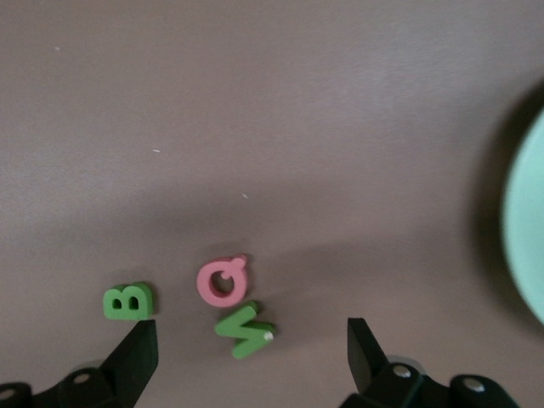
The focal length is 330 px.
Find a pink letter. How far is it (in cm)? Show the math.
Pixel: (231, 267)
Edges: (197, 281), (246, 281)
Span in the image = 246 - 197 = 49 px
True span ≈ 3.3 cm
Depth = focal length · true span / span in the image = 330 · 3.3 / 49 = 22.2 cm
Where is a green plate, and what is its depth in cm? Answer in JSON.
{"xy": [524, 195], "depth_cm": 19.6}
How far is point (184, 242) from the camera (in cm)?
22.1
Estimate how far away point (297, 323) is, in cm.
22.5
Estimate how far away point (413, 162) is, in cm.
20.4
